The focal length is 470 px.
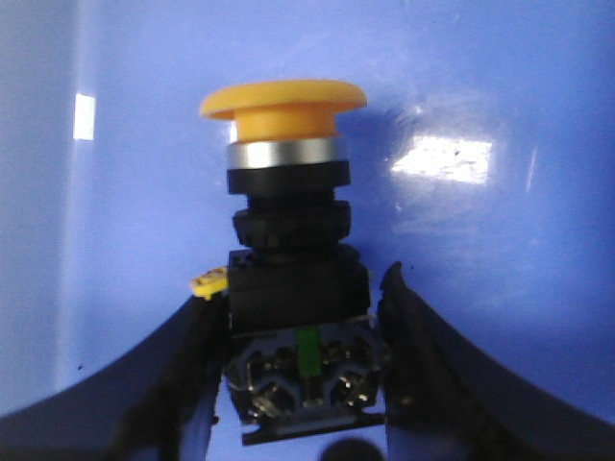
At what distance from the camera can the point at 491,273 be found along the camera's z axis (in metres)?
0.145

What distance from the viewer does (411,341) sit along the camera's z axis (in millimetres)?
95

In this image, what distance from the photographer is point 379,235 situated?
5.80 inches

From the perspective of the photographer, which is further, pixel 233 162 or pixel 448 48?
pixel 448 48

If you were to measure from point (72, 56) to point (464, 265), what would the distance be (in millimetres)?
138

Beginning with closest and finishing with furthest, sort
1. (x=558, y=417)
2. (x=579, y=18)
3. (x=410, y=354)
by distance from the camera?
(x=558, y=417), (x=410, y=354), (x=579, y=18)

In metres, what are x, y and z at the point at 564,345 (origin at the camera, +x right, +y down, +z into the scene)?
(0.078, 0.041, 0.144)

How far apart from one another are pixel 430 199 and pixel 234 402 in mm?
81

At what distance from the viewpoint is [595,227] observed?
14.0cm

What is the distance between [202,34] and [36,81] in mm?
51

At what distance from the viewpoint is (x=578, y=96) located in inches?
5.39

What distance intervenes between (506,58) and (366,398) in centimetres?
10.2

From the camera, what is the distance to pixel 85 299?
158 mm

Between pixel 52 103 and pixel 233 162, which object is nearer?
pixel 233 162

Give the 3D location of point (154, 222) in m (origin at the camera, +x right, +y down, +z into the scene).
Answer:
(-0.050, 0.004, 0.154)

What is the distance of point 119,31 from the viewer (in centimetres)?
14.9

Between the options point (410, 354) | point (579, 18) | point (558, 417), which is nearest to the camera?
point (558, 417)

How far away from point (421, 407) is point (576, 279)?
81 millimetres

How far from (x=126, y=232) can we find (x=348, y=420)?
9.2 centimetres

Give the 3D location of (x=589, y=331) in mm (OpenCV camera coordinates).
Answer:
(85, 37, 143)

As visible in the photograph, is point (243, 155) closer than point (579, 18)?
Yes

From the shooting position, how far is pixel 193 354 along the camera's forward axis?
87 mm

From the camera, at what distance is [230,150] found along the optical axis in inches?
4.27
